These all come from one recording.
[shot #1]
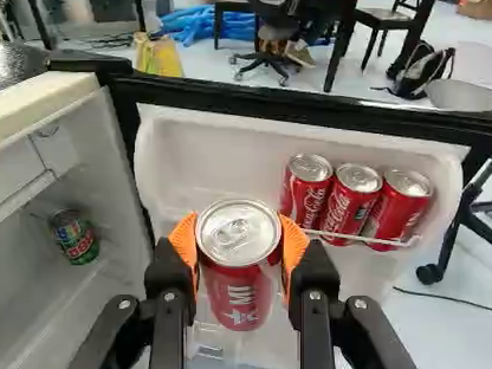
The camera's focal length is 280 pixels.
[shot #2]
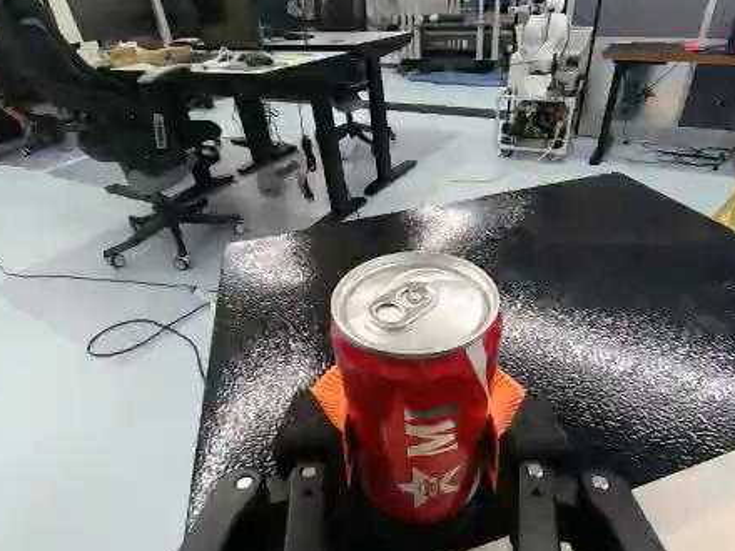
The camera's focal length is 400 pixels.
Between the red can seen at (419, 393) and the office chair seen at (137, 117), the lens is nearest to the red can.
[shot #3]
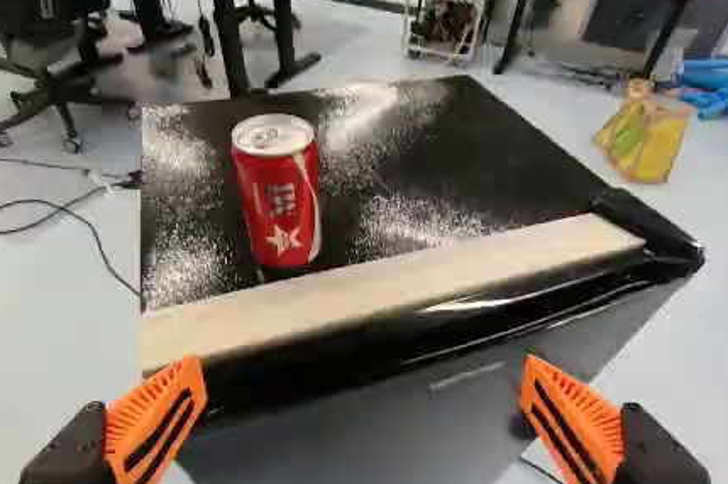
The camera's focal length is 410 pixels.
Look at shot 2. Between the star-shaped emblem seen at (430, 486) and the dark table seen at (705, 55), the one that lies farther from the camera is the dark table.
